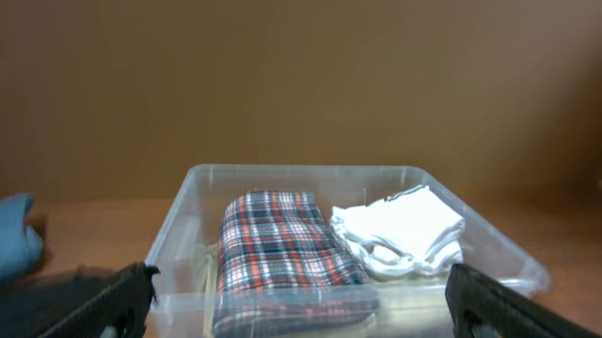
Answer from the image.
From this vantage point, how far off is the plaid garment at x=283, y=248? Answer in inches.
Estimated at 14.7 inches.
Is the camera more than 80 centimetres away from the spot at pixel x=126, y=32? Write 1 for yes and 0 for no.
0
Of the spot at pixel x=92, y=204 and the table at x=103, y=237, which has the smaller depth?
Pretty sure it's the table at x=103, y=237.
